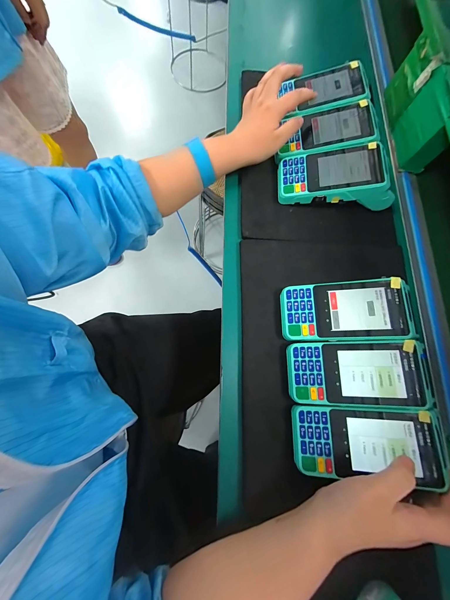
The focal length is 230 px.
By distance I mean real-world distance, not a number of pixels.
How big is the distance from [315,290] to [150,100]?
1805 millimetres

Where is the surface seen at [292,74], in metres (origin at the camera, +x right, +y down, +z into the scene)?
(0.095, -0.318, 0.330)

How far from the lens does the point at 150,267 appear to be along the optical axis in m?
1.267

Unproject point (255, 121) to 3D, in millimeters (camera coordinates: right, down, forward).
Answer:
(44, -259, 339)

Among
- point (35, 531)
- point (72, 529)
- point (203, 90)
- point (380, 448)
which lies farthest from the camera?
point (203, 90)

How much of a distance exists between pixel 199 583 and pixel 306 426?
7.13 inches

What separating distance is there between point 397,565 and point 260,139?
27.18 inches

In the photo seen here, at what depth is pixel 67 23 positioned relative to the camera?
106.0 cm

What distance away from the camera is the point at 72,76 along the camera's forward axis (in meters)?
1.262

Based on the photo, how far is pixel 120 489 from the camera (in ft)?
0.738

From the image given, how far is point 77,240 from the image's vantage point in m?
0.249

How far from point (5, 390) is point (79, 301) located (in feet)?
3.831

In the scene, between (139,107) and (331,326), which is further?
(139,107)

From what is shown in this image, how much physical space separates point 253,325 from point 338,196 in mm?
228

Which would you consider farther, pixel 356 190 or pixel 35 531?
pixel 356 190

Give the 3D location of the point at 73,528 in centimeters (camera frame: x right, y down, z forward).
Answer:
(-12.1, 18.3, 18.7)

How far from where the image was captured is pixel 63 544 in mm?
179

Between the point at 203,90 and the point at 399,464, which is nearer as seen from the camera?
the point at 399,464

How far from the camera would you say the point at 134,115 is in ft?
4.929

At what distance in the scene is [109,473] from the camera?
220 millimetres

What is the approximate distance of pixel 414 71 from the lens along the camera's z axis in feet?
1.258

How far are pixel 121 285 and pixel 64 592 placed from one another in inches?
47.73

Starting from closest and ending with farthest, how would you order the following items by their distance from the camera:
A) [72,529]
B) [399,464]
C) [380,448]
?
[72,529]
[399,464]
[380,448]
